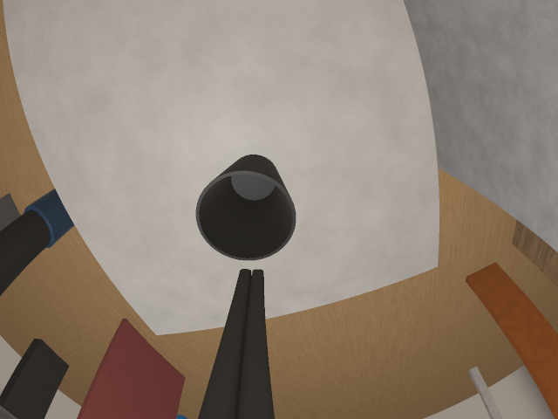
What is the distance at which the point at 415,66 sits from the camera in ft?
0.852

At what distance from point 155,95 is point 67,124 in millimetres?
159

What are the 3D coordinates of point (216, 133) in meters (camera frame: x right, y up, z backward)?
(-0.075, 0.091, -0.297)

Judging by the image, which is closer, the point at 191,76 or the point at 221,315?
the point at 191,76

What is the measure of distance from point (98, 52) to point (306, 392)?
233.2 centimetres

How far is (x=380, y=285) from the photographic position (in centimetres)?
40.9

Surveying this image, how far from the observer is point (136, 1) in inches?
8.40

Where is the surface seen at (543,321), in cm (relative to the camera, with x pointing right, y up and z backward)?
(135.3, -57.3, -72.9)

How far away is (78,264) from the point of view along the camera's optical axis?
115.1 centimetres

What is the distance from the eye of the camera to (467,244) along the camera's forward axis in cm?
113.7

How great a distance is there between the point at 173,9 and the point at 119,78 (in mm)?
109

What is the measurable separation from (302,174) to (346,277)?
0.188m

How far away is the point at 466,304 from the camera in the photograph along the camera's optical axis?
1.363 metres

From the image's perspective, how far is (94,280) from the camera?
1.199 m

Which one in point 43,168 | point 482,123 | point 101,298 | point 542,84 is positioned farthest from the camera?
point 101,298

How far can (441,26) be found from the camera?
16.93 inches

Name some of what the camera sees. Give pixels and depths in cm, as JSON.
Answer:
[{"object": "cup", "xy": [247, 210], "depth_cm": 30.9}]

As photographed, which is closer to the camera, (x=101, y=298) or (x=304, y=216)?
(x=304, y=216)
